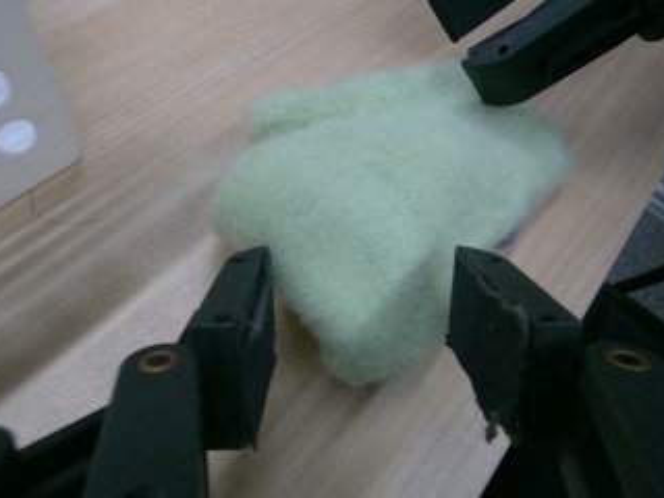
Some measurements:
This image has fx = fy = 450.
The spot at (625, 395) closer than 4.9 in to the lens? Write 1 for yes and 0 for no.
=> 1
Report the depth value at the spot at (185, 283).
=> 4.7 in
How far from the camera would you say the spot at (399, 173) is?
=> 4.7 in
What's the distance between the spot at (494, 407) and the spot at (185, 283)?
=> 3.2 in
Tell me which of the spot at (274, 32) and the spot at (303, 181) sits nearer to the lens.
=> The spot at (303, 181)
How far is the spot at (399, 173) from the spot at (274, 32)?
=> 3.5 in
